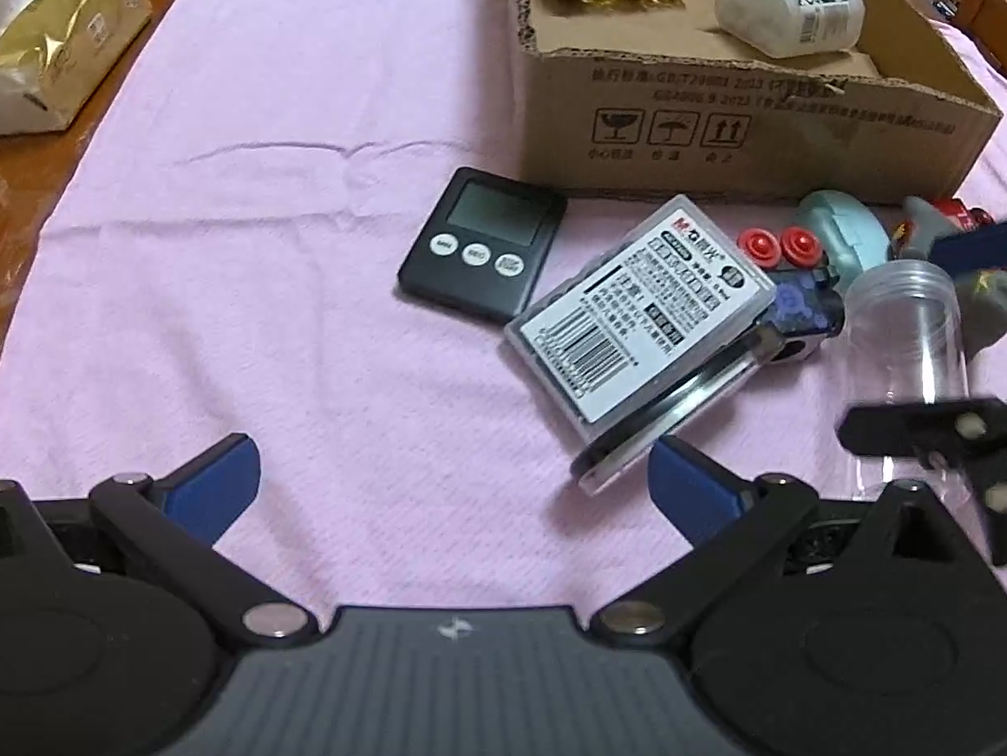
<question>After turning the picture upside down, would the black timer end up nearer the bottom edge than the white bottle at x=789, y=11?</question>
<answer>No</answer>
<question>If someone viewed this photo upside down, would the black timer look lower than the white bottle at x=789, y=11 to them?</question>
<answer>No</answer>
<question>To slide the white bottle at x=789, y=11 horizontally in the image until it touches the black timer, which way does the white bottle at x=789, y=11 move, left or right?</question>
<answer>Left</answer>
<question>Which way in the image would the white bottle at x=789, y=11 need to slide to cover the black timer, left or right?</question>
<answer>Left</answer>
